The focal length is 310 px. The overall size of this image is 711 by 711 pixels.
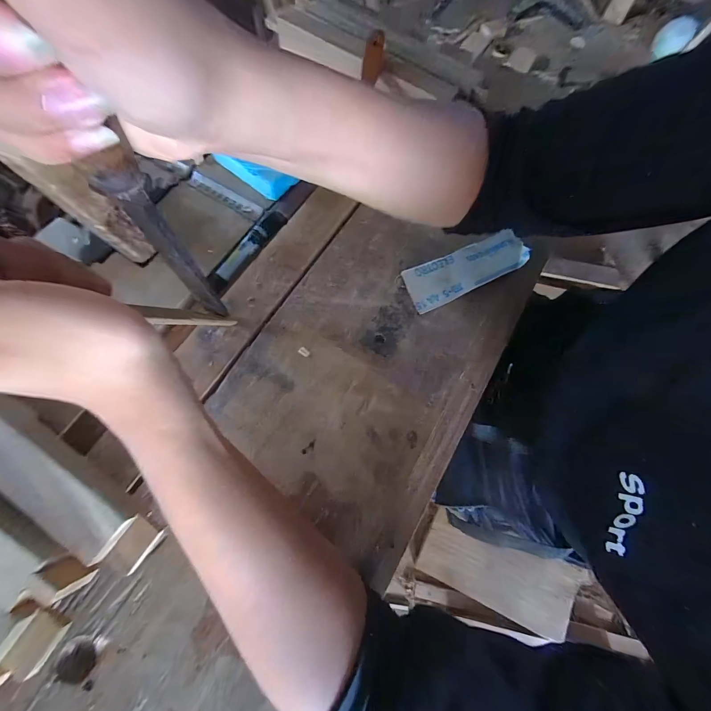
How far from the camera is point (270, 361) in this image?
1.031 feet

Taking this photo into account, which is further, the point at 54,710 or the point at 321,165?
the point at 54,710

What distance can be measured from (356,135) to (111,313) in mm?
146

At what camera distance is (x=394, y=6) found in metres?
1.960

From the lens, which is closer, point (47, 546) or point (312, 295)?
point (47, 546)

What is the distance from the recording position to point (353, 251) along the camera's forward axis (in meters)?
0.359

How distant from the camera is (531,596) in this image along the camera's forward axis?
3.183 feet

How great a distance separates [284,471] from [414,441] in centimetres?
12.4

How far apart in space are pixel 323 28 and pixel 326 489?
598 millimetres

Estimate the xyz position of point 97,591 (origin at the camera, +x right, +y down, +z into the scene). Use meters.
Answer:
(-0.209, 0.191, 0.250)

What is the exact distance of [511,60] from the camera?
6.227 feet

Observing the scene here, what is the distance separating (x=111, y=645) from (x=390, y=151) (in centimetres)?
41.1

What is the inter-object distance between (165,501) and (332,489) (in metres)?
0.156

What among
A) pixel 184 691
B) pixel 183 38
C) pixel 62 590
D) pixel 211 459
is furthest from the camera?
pixel 184 691

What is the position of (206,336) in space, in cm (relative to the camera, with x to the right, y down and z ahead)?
(-15.4, -2.0, 31.9)

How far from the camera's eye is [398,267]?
354 mm

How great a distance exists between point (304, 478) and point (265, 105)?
265 mm

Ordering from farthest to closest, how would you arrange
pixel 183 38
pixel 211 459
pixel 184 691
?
pixel 184 691 → pixel 211 459 → pixel 183 38

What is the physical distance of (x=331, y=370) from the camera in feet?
1.035

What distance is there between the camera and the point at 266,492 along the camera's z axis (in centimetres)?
18.6

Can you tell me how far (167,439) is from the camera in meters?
0.139

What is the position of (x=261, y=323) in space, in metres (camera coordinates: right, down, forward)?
(-0.100, -0.034, 0.329)

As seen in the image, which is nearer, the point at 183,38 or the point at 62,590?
the point at 183,38
